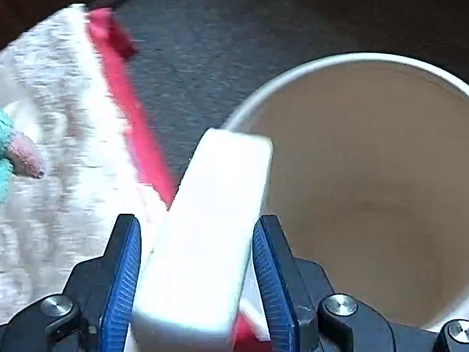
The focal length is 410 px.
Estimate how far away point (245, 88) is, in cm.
103.4
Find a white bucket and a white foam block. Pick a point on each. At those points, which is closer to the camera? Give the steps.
White bucket: at (398, 184), depth ≈ 44.1 cm
White foam block: at (186, 302), depth ≈ 10.0 cm
Compare the depths: 10.0 < 44.1
Closer: white foam block
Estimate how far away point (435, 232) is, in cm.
40.3
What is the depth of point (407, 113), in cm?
36.7
